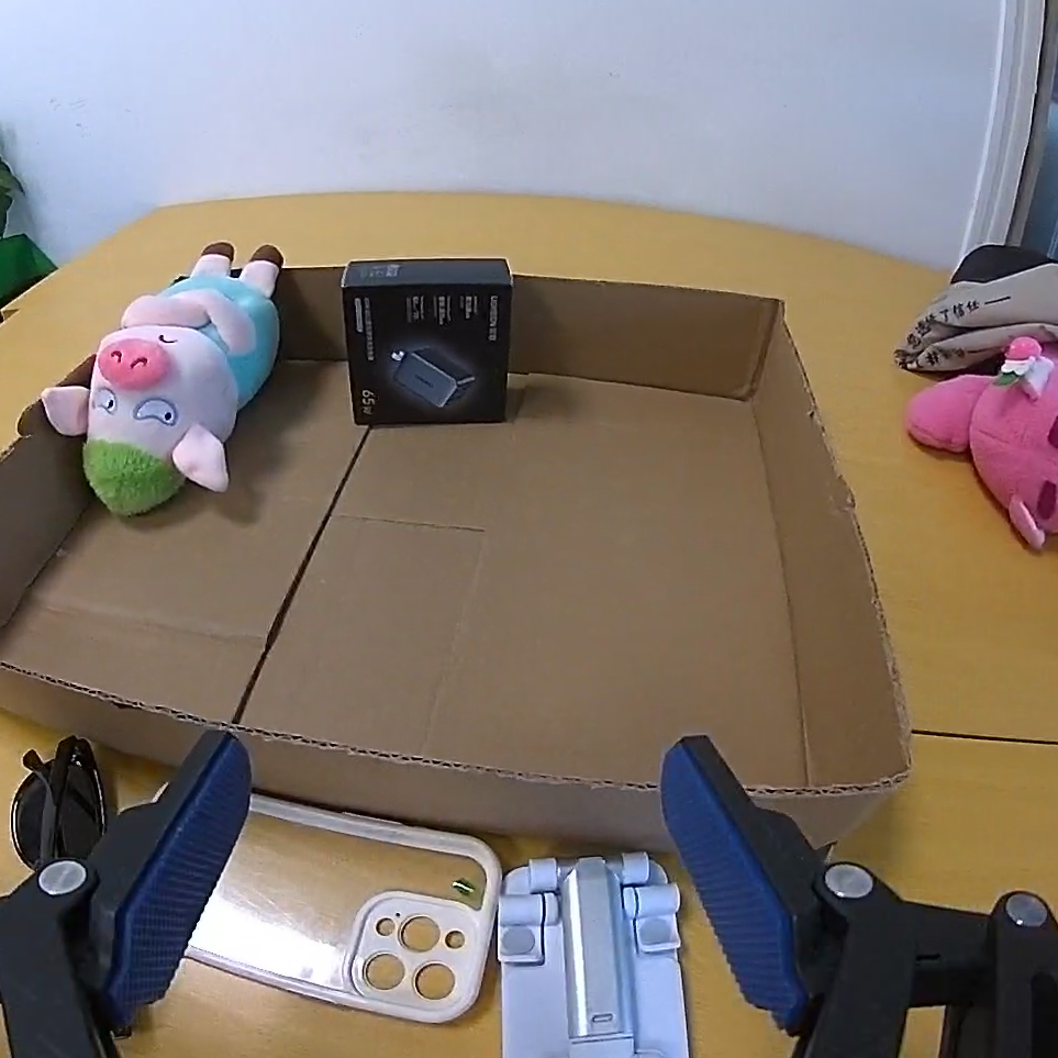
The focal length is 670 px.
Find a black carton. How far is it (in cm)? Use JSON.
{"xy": [427, 323], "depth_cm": 38.2}
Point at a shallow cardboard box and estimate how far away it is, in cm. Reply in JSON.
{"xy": [458, 626], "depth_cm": 31.4}
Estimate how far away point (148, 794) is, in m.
0.257
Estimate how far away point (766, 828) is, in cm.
8.1
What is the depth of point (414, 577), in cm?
33.8
